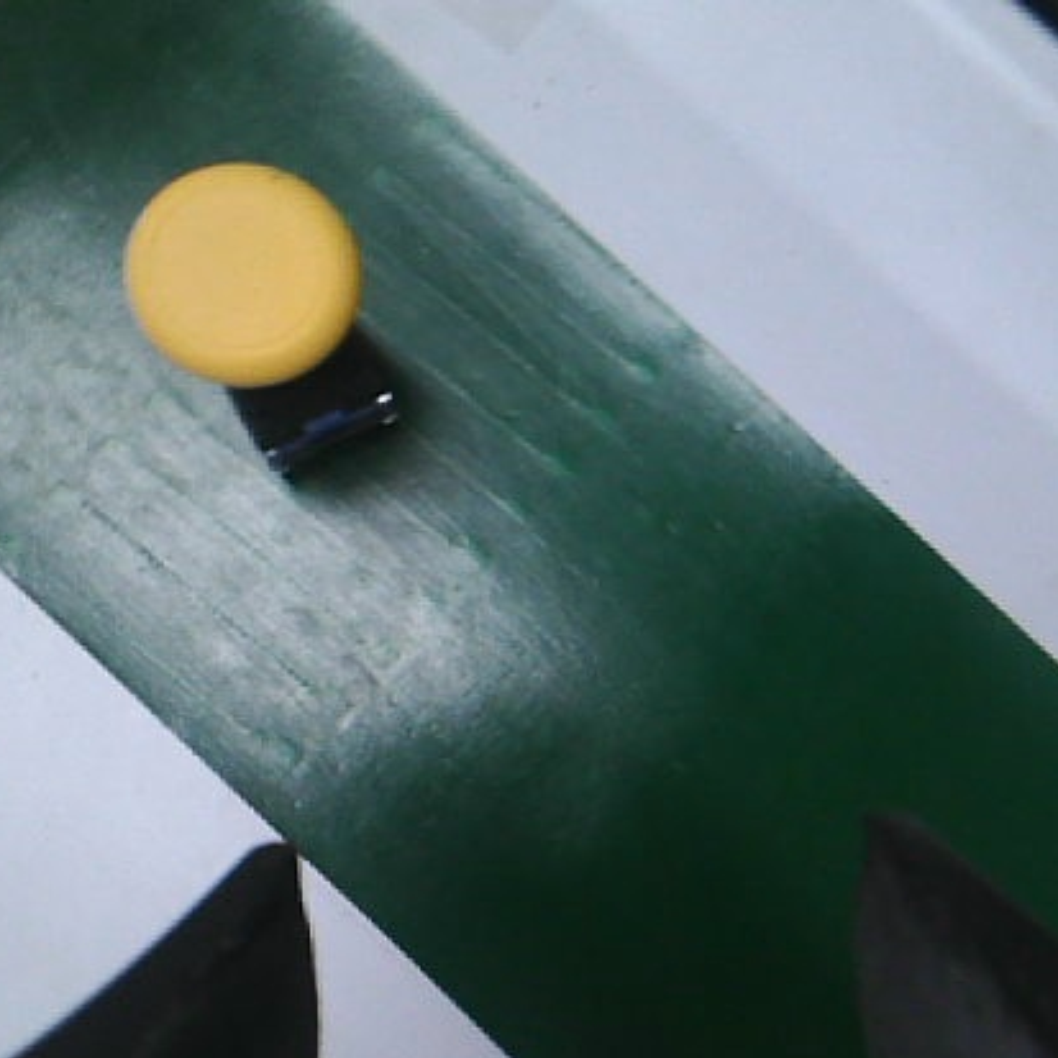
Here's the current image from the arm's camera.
Could you tell me the width of the yellow button at (242, 257)? Measure in centimetres. No need to be exact. -> 3 cm
Find the distance between the yellow button at (242, 257) and the camera. Measure in centimetres. No need to be exact. -> 19 cm
